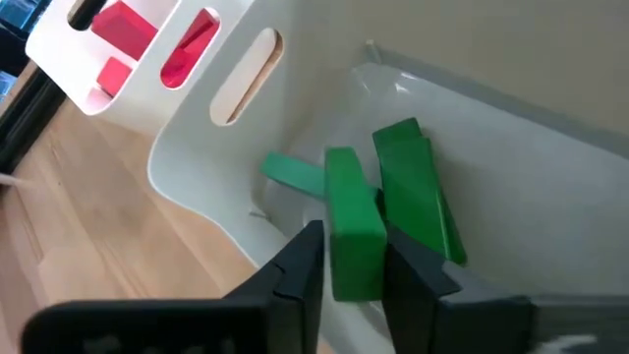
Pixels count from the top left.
Could you work out how far sideways the hand has to go to line up with the white bin seen at 197,168?
a: 3.0 inches to the left b: 3.0 inches to the right
a
Along the tool's pointing axis, how far past the tip is the white bin seen at 197,168?
a: 2.5 inches b: 4.4 inches
a
the green bar seen at 355,231 less than 0.46 inches from the end effector fingertips
a: Yes b: No
b
